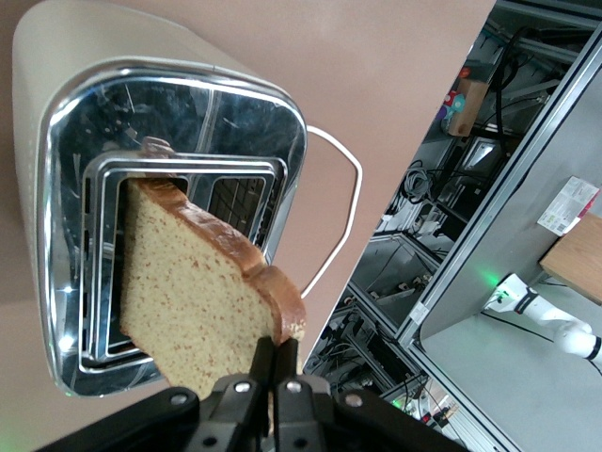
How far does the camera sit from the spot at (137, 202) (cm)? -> 18.9 centimeters
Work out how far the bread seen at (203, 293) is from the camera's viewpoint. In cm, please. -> 17.5 centimeters
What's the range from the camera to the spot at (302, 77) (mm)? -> 421 millimeters
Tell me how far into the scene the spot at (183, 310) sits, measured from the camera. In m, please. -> 0.188 meters
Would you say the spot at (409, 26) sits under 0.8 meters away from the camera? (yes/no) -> yes
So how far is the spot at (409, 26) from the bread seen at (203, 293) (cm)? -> 45.1 centimeters
